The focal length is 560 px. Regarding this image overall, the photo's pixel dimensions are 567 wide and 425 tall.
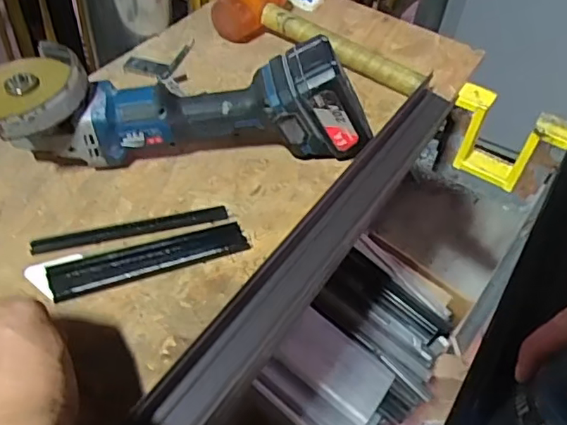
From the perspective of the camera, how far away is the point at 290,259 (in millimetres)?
496

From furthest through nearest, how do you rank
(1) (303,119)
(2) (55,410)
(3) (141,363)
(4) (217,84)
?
(4) (217,84) > (1) (303,119) > (3) (141,363) > (2) (55,410)

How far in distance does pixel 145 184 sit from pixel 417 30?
46.6 cm

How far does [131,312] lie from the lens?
1.519 feet

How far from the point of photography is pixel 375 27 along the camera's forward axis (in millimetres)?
791

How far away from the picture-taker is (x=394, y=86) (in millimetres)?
696

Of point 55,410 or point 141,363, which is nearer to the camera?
point 55,410

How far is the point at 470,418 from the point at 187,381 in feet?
0.711

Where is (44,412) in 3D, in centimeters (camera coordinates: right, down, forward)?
(-12.5, 10.5, 29.1)

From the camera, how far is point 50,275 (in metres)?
0.476

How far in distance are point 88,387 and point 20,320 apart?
11.6 cm

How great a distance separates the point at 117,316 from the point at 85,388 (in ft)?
0.198

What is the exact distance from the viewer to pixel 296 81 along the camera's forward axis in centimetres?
52.3

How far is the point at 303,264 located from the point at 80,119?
24.8 centimetres

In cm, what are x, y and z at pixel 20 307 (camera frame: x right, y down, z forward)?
(-16.2, 5.8, 34.3)

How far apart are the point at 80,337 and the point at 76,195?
6.16 inches

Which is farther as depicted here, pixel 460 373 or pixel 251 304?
pixel 460 373

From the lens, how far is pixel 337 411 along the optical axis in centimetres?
83.8

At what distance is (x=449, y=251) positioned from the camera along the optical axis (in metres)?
1.745

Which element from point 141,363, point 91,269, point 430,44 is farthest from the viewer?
point 430,44

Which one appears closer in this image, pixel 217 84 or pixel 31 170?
pixel 31 170

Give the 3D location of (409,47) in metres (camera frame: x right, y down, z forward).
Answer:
(0.175, -0.229, 0.772)

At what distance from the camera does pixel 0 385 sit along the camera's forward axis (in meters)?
0.302
